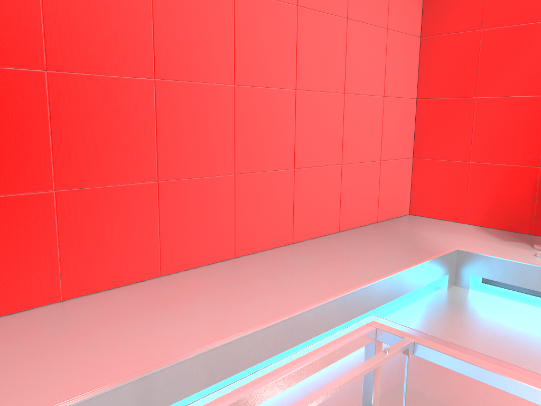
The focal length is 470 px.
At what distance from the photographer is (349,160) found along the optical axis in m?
3.44

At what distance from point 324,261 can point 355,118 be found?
1.21 metres

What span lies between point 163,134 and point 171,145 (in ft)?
0.24

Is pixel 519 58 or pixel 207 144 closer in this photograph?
pixel 207 144

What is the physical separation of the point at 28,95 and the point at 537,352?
2.52m

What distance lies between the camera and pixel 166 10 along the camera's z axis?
226 cm

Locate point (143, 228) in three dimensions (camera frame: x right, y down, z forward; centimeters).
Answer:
(-63, 13, 234)

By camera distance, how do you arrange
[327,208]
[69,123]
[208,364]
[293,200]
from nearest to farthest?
1. [208,364]
2. [69,123]
3. [293,200]
4. [327,208]

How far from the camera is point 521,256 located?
9.47ft

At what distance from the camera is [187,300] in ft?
6.99

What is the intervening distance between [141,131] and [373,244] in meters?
1.70

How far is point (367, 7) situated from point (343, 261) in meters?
1.86

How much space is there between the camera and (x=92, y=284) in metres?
2.19

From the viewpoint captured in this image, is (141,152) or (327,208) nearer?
(141,152)

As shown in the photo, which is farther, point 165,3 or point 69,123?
point 165,3

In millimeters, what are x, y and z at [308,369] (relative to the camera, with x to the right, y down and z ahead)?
(58, 252, 710)

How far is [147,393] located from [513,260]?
2262 millimetres

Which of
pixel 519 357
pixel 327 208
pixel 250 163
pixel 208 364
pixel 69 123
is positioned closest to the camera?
pixel 208 364

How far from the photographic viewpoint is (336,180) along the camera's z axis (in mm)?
3359

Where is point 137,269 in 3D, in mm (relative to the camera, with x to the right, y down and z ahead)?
(-667, 334, 2341)

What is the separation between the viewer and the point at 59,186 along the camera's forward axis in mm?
2027

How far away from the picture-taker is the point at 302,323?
2.03 meters

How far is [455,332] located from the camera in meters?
2.40
